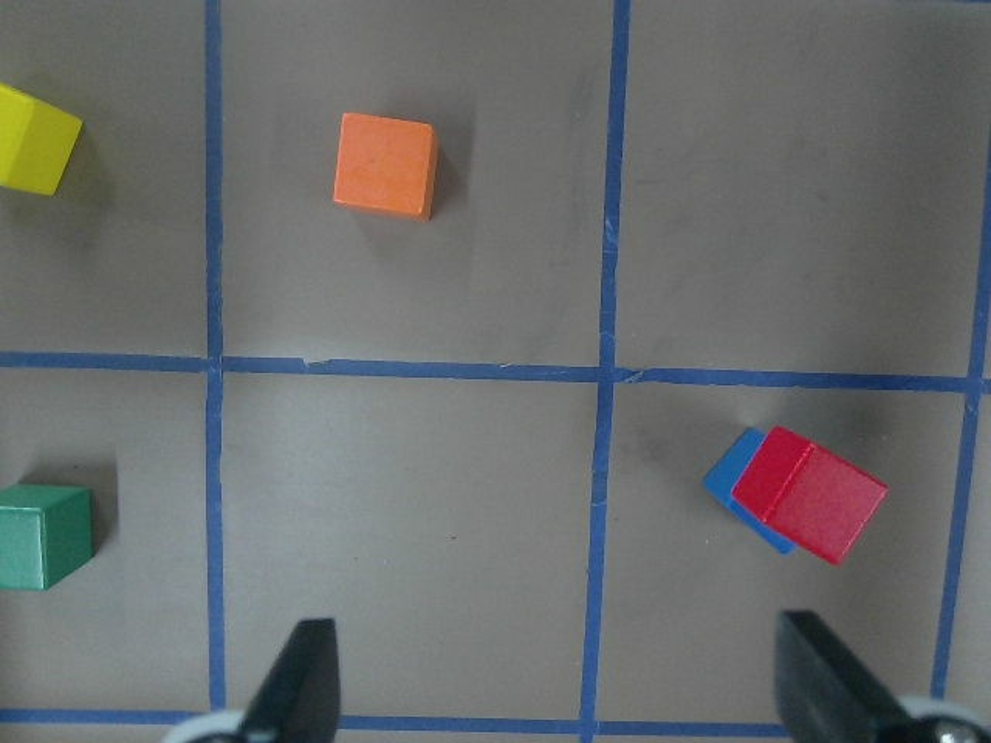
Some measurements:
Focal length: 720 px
Operator: How far ahead of the fingertips, in the direction they point, is the red block located at <796, 486>?
Options: 0.20 m | 0.05 m | 0.10 m | 0.03 m
Robot: 0.20 m
Operator: Measure the sideways offset of the red block located at <796, 486> from the jaws.
Options: left 0.14 m | right 0.14 m
Robot: right 0.14 m
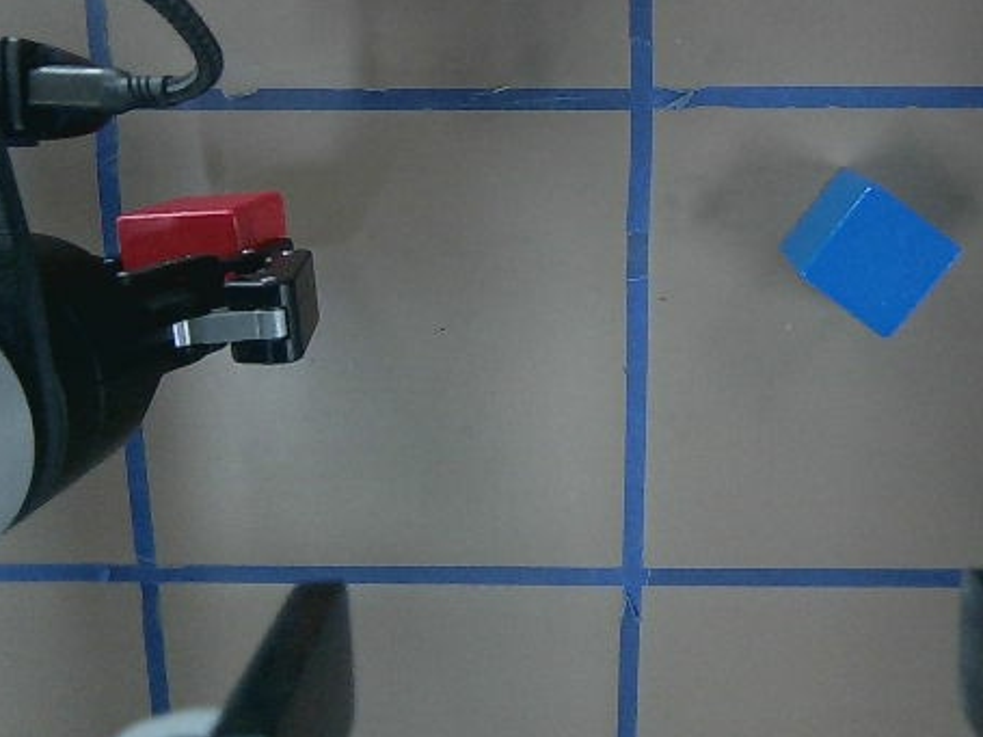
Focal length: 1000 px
Operator: How far ahead of the fingertips, in the direction they point, is the red block located at <193, 225>?
Options: 0.14 m | 0.20 m
Robot: 0.20 m
Operator: Measure the sideways offset of the red block located at <193, 225> from the jaws.
Options: right 0.15 m | left 0.15 m
Robot: left 0.15 m
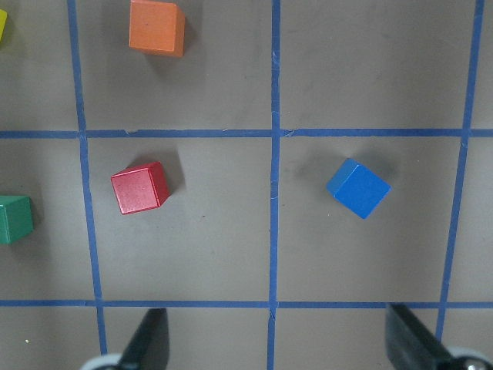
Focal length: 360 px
Operator: How far ahead of the fingertips, in the direction they point, is the red block located at <139, 186>?
Options: 0.26 m | 0.15 m | 0.05 m | 0.09 m
Robot: 0.26 m
Operator: Measure the sideways offset of the red block located at <139, 186> from the jaws.
Options: right 0.14 m | left 0.14 m
Robot: left 0.14 m
